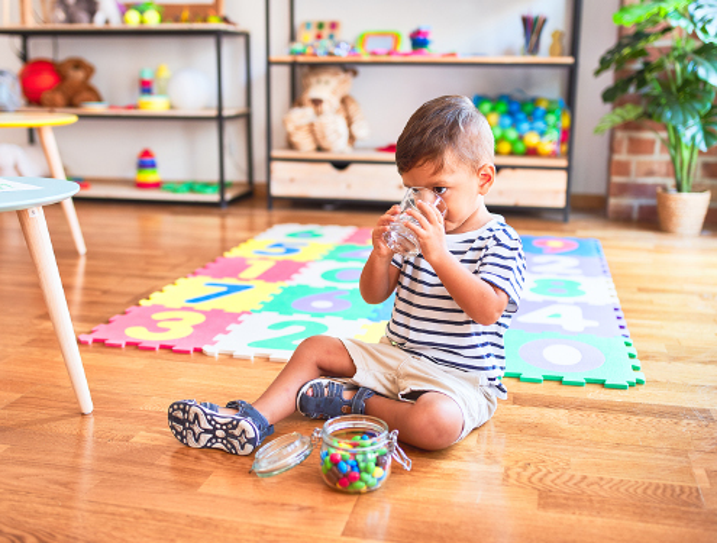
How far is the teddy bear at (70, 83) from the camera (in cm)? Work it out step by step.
Edge pixels: (40, 99), (102, 99)
Physical span: about 27.6 cm
Span in the image = 102 - 40 = 62 px
Focal length: about 750 px
Distance = focal length * physical span / span in the image = 750 * 27.6 / 62 = 333.9 cm
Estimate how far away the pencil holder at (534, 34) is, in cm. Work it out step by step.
Edge pixels: (534, 15), (533, 55)
Physical span: about 15.7 cm
Span in the image = sqrt((534 - 533)^2 + (55 - 15)^2) = 40 px
Distance = focal length * physical span / span in the image = 750 * 15.7 / 40 = 294.4 cm
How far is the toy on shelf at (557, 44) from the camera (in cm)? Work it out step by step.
Edge pixels: (556, 29), (555, 56)
Physical span: about 11.0 cm
Span in the image = sqrt((556 - 555)^2 + (56 - 29)^2) = 27 px
Distance = focal length * physical span / span in the image = 750 * 11.0 / 27 = 305.6 cm
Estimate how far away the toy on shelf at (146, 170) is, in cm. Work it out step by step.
Edge pixels: (147, 147), (147, 188)
Physical span: about 18.7 cm
Span in the image = 188 - 147 = 41 px
Distance = focal length * physical span / span in the image = 750 * 18.7 / 41 = 342.1 cm
